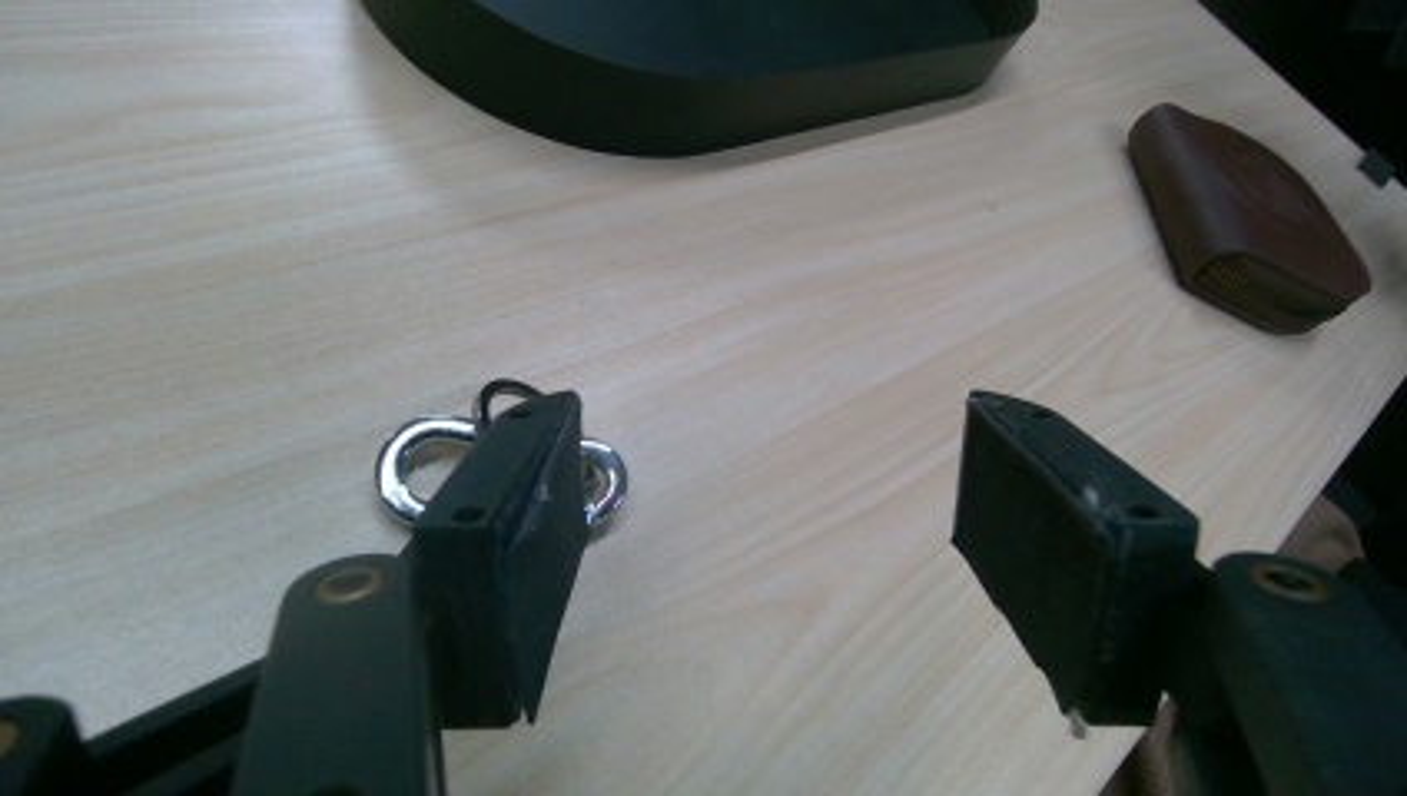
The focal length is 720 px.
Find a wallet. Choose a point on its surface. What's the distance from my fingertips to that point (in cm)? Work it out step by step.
Where the fingertips would meet: pixel (765, 446), depth ≈ 11.4 cm
Wallet: pixel (1262, 257), depth ≈ 27.5 cm
Forward = object depth - fingertip depth = 27.5 - 11.4 = 16.1 cm
Right of the fingertips ≈ 20.5 cm
Down from the fingertips ≈ -6.2 cm
Total distance = √(forward² + right² + down²) = √(16.1² + 20.5² + (-6.2)²) = 26.8 cm
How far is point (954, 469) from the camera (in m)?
0.20
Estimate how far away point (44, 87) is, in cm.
15.8
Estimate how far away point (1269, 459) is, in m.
0.25
